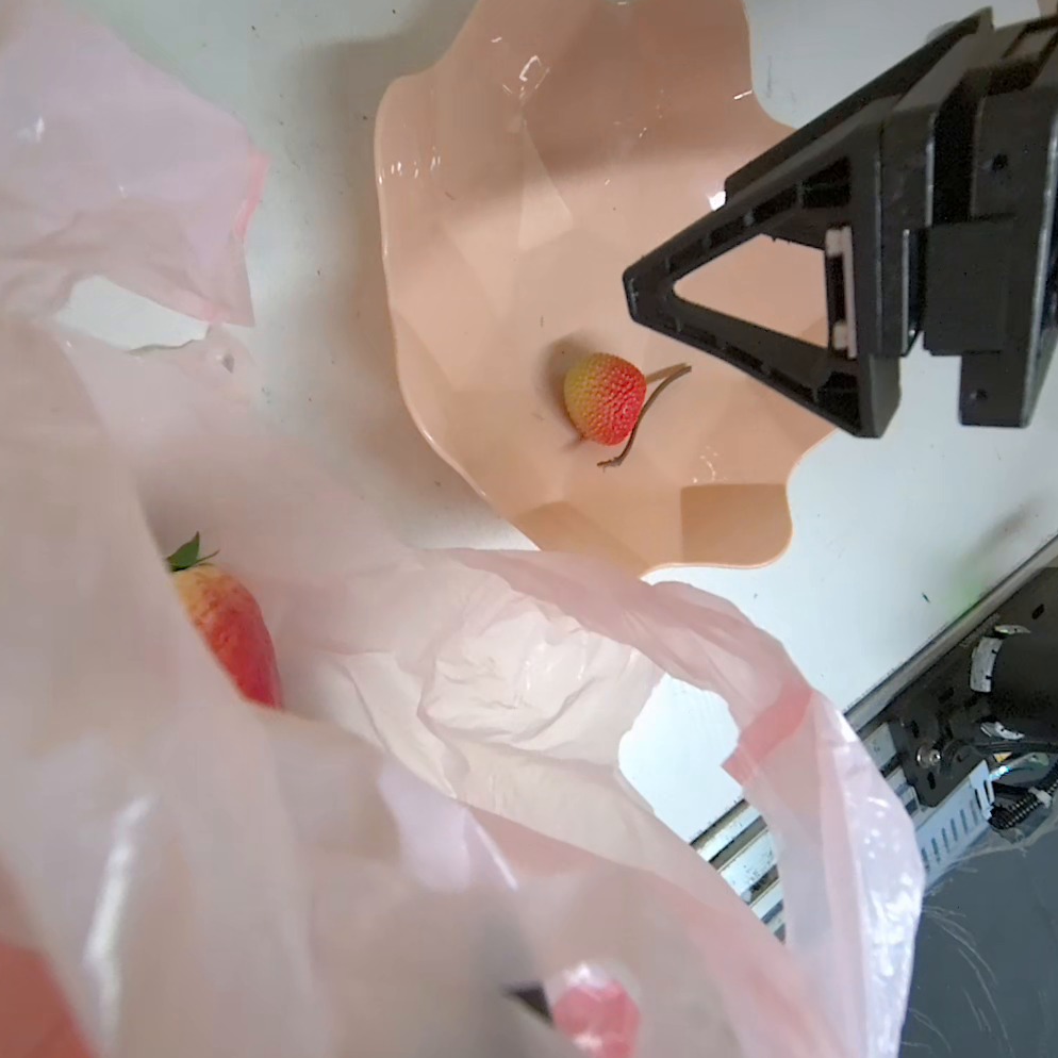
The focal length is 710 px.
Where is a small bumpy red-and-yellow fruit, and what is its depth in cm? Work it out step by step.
Pixel: (602, 382)
Opposite edges: (563, 384), (640, 410)
Size in the image = √((640 - 563)² + (410 - 384)²) = 81 px
Physical size ≈ 3.9 cm
Distance from the camera = focal length · physical size / size in the image = 710 · 3.9 / 81 = 34.2 cm
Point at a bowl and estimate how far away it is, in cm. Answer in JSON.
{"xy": [574, 133], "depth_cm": 33.2}
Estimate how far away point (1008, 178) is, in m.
0.149
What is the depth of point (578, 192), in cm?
34.5
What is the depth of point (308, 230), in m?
0.301
